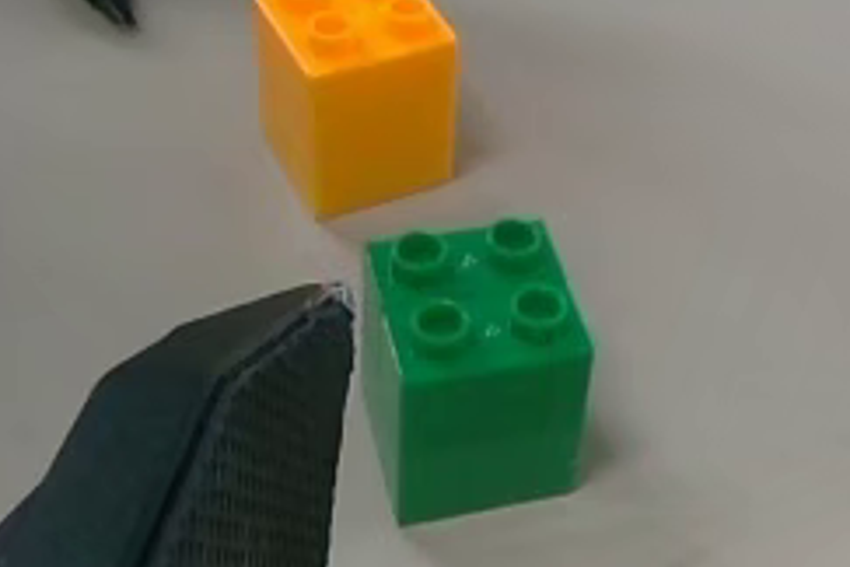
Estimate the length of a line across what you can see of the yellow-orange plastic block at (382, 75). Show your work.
True size ~ 4.2 cm
Edges: (262, 100), (457, 61)
Apparent size = sqrt((457 - 262)**2 + (100 - 61)**2) = 199 px
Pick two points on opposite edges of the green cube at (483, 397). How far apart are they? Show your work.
True size ~ 4.7 cm
Edges: (451, 235), (505, 503)
Apparent size = sqrt((505 - 451)**2 + (503 - 235)**2) = 273 px
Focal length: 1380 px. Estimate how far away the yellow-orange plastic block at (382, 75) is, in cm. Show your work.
Depth = focal length * true size / apparent size = 1380 * 4.2 / 199 = 29.1 cm
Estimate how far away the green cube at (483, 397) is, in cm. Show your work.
Depth = focal length * true size / apparent size = 1380 * 4.7 / 273 = 23.8 cm
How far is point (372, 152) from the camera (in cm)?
28.1
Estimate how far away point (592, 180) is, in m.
0.30
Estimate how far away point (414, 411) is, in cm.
21.9
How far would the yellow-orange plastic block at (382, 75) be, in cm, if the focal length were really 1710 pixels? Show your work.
Depth = focal length * true size / apparent size = 1710 * 4.2 / 199 = 36.1 cm
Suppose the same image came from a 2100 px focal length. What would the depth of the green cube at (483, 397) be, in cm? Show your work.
Depth = focal length * true size / apparent size = 2100 * 4.7 / 273 = 36.2 cm
